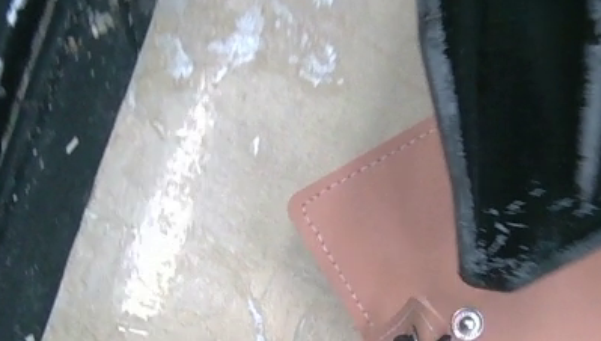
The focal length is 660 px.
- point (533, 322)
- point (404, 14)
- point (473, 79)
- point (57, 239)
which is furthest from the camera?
point (57, 239)

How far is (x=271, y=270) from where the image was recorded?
208 millimetres

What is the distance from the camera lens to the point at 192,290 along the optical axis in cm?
21.3

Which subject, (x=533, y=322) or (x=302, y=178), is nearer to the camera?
(x=533, y=322)

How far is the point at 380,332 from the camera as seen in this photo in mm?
172

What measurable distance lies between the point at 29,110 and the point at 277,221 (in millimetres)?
84

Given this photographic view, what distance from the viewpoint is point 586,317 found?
0.171 metres

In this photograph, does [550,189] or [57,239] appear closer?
[550,189]

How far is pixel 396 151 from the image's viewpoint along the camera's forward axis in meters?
0.194

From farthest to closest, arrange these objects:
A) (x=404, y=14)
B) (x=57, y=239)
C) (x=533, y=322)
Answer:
1. (x=57, y=239)
2. (x=404, y=14)
3. (x=533, y=322)

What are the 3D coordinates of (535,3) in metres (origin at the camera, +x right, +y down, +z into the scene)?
(0.033, -0.023, 0.088)

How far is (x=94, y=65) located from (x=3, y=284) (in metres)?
0.074

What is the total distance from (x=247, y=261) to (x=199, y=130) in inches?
1.69

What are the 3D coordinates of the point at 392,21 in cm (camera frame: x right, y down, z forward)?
(2.9, -4.6, 20.2)

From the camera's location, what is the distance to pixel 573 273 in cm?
17.5

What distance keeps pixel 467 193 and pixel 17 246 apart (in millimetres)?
161

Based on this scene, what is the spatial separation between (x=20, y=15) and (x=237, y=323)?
11.3cm

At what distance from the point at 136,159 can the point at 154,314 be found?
1.91 inches

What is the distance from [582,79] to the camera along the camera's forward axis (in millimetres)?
93

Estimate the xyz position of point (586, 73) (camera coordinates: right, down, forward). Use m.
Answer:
(0.042, -0.015, 0.092)

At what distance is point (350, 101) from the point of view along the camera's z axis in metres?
0.204

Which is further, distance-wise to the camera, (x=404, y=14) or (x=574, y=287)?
(x=404, y=14)

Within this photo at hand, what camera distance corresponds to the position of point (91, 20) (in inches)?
8.84
